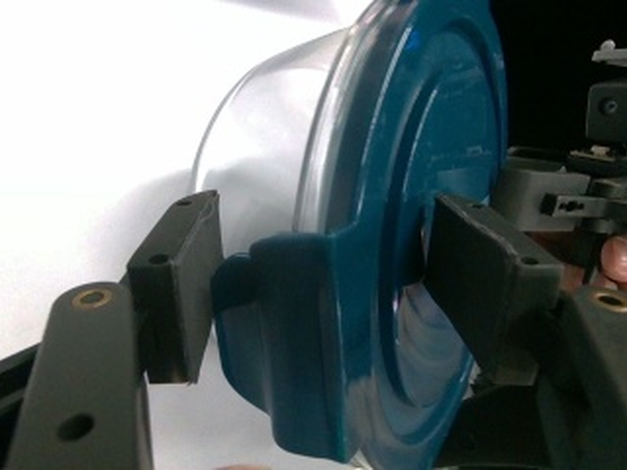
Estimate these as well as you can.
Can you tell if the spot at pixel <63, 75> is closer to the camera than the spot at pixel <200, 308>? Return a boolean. False
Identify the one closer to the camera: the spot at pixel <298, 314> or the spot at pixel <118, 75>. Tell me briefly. Should be the spot at pixel <298, 314>.
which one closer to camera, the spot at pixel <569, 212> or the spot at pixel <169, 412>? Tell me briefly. The spot at pixel <169, 412>.
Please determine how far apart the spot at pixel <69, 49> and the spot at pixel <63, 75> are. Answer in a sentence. The distance is about 0.012 meters.
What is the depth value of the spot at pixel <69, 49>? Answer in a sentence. The camera is 0.149 meters from the spot at pixel <69, 49>.
